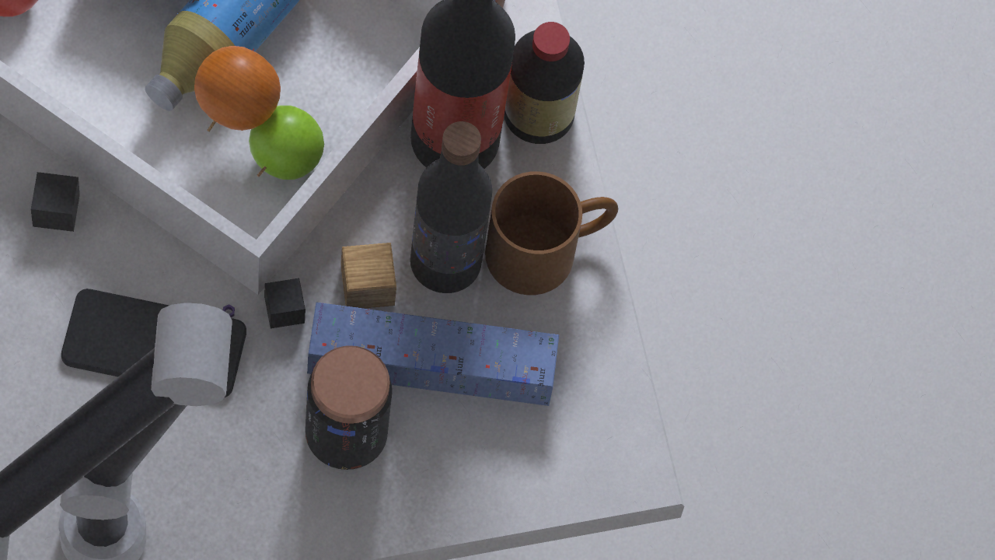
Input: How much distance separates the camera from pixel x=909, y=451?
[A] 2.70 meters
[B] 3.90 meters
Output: [B]
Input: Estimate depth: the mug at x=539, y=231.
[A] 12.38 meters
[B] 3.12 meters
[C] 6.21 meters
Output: [B]
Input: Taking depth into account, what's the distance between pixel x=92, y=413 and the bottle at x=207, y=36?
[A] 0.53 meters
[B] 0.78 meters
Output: [A]
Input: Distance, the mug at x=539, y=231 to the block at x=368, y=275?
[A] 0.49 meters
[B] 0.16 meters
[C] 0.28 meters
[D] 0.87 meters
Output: [B]
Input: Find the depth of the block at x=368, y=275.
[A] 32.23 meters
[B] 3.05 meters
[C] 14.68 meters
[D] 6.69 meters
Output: [B]
